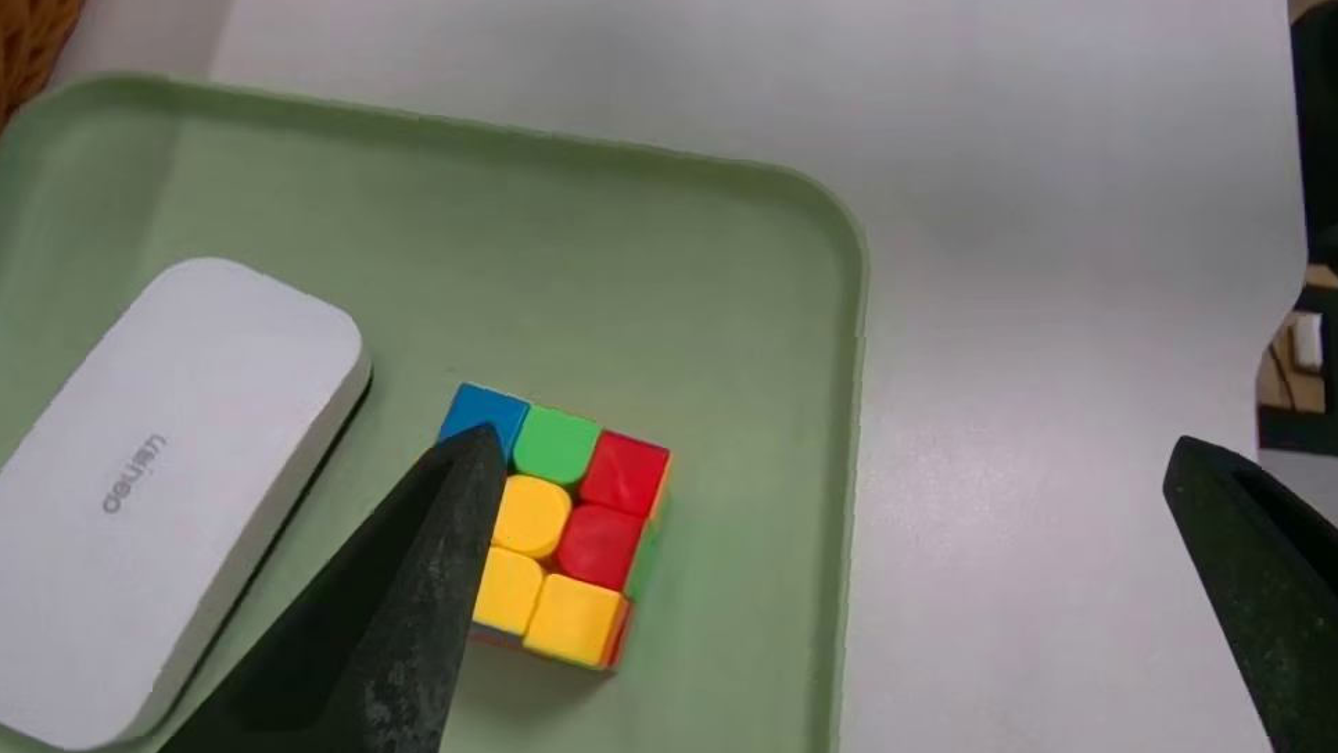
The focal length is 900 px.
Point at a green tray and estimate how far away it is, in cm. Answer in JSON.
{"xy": [664, 233], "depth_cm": 29.6}
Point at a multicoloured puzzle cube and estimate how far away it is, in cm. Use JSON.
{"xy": [567, 530], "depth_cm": 21.2}
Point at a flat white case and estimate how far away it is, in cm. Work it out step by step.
Position in the image: (137, 497)
Endpoints: (0, 724), (273, 277)
Size in the image = √((273 − 0)² + (724 − 277)²) = 524 px
Actual size ≈ 13.1 cm
Distance = focal length × actual size / size in the image = 900 × 13.1 / 524 = 22.5 cm
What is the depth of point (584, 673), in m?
0.257
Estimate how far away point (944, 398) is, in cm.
29.4
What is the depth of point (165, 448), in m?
0.229
